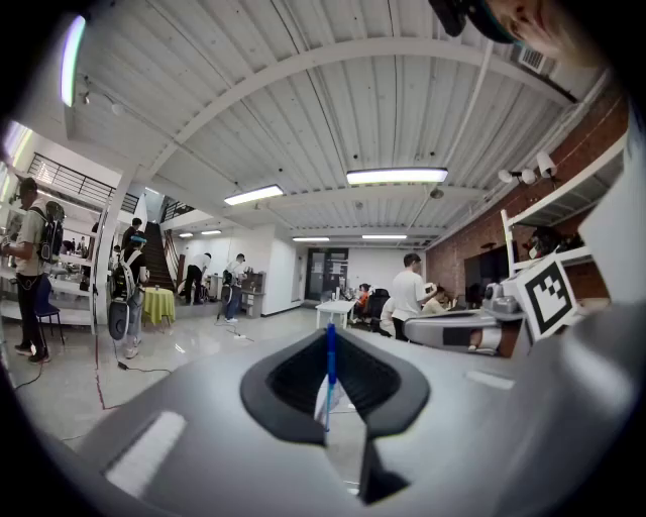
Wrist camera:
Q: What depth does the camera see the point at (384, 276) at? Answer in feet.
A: about 17.1 feet
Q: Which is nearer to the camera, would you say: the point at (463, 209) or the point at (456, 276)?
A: the point at (463, 209)
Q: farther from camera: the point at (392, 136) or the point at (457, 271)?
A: the point at (457, 271)
